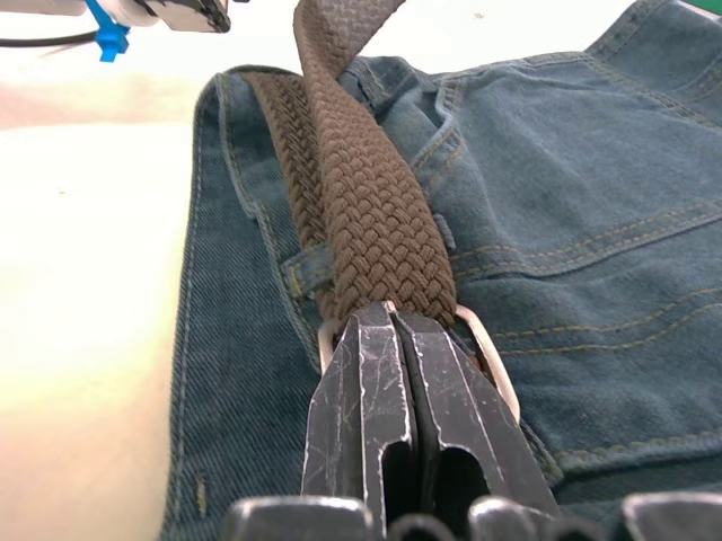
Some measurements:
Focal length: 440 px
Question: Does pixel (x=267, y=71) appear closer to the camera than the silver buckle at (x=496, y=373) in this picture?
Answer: No

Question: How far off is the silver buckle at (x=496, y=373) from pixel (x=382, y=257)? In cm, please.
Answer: It comes to 3.7 centimetres.

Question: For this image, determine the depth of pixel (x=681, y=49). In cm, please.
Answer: The camera is 26.1 centimetres from pixel (x=681, y=49).

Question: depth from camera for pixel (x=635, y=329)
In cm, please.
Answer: Roughly 12.2 centimetres.

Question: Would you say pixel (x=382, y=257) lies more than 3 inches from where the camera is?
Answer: Yes

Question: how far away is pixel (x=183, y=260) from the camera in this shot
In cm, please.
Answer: About 14.1 centimetres from the camera.

